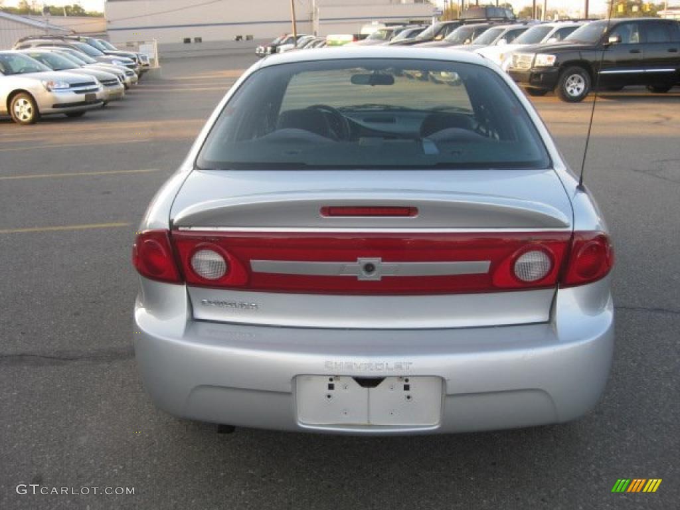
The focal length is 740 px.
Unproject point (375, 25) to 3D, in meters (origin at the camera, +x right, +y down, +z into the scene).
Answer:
(2.20, -14.20, 46.00)

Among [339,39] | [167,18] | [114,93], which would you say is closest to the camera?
[114,93]

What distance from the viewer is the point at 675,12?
53500 mm

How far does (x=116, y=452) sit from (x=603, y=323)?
206 cm

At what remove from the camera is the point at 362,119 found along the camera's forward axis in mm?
4719

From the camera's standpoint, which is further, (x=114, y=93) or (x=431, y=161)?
(x=114, y=93)

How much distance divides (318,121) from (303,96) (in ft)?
42.5

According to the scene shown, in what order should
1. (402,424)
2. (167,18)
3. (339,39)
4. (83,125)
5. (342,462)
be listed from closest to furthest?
(402,424), (342,462), (83,125), (339,39), (167,18)

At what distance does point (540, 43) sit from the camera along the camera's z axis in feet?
62.1

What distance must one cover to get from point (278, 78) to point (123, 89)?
18273 millimetres

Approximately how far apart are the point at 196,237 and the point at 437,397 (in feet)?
3.36

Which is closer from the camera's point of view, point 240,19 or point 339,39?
point 339,39

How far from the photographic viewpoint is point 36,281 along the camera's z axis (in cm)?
540

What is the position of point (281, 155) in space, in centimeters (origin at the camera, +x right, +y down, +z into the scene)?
(-25, -43, 321)

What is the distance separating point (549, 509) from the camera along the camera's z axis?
2746mm

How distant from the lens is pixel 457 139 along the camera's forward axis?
3334mm

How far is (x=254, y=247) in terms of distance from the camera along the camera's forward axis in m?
2.63

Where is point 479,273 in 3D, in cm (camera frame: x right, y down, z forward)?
(49, 6, 261)

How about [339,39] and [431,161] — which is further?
[339,39]

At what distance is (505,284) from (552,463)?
0.91 metres

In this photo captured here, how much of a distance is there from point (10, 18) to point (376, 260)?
56893 mm

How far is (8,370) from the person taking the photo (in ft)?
13.0

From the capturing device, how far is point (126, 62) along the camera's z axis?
2894cm
